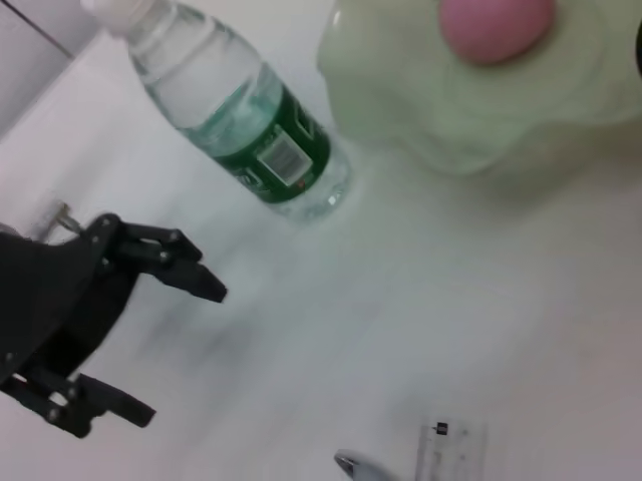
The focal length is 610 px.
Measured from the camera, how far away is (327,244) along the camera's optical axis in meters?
0.367

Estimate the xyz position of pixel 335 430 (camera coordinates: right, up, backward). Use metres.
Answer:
(0.004, -0.095, -0.305)

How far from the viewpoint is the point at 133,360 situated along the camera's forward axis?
40.5cm

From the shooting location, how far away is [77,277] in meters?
0.273

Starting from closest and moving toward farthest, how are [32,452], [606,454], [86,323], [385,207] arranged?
[606,454] → [86,323] → [385,207] → [32,452]

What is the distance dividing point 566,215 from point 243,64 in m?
0.175

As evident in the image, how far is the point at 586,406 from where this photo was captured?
25.3cm

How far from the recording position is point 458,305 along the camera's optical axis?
0.995 ft

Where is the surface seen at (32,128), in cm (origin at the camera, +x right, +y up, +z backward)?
(-31.6, 12.2, -65.8)

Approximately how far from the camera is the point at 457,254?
317 mm

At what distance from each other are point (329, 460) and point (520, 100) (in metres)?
0.219

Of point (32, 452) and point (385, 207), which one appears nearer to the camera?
point (385, 207)

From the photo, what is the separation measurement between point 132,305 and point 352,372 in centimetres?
19.1

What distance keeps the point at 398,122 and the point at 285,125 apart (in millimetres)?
65

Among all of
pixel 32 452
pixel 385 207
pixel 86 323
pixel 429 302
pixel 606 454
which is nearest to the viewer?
pixel 606 454

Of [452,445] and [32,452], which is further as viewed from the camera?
[32,452]

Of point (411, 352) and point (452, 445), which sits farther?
point (411, 352)

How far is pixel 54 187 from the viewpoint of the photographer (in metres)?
0.571

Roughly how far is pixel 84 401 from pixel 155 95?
0.493 ft

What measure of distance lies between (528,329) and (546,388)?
28 millimetres

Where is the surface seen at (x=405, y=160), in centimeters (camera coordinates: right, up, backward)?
(4.7, 4.9, -36.6)

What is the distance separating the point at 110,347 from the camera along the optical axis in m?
0.423

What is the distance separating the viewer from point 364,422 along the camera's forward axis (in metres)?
0.300
